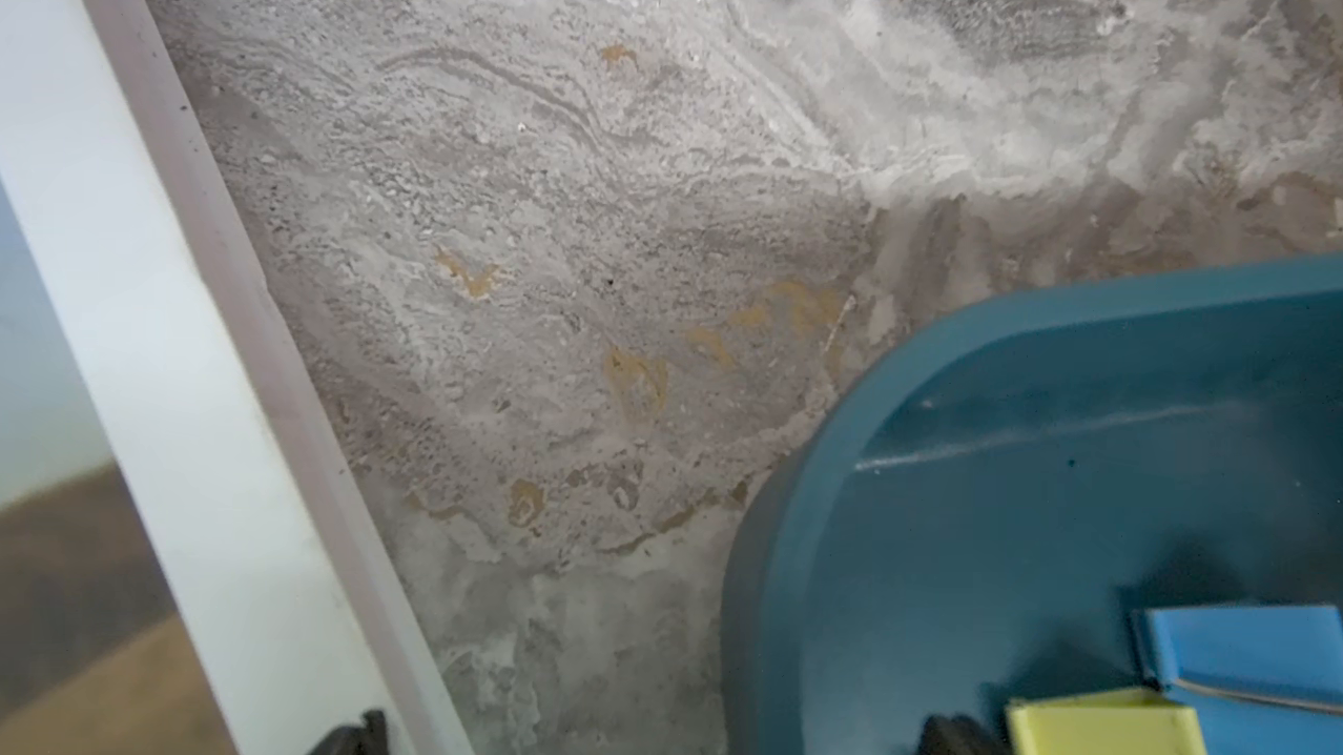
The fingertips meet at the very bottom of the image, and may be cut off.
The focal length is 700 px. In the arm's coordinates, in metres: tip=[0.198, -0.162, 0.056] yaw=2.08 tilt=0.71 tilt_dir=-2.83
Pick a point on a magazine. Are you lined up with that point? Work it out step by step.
Magazine: pixel (36, 608)
Where the gripper would land, going straight down: (621, 656)
Gap right in the picture: about -0.081 m
Gap up in the picture: about 0.015 m
Picture right, in the arm's axes = (cos(yaw), sin(yaw)) = (cos(2.08), sin(2.08)) = (-0.487, 0.873)
Picture up, in the arm's axes = (-sin(yaw), cos(yaw)) = (-0.873, -0.487)
Move = gap right * picture right + gap up * picture up = -0.081 * (-0.487, 0.873) + 0.015 * (-0.873, -0.487) = (0.026, -0.078) m
New position = tip + move = (0.198, -0.162) + (0.026, -0.078) = (0.224, -0.240) m
Distance to move = sqrt(0.026^2 + (-0.078)^2) = 0.082 m
Lined up (within 0.02 m)? 0.082 >= 0.02, so no
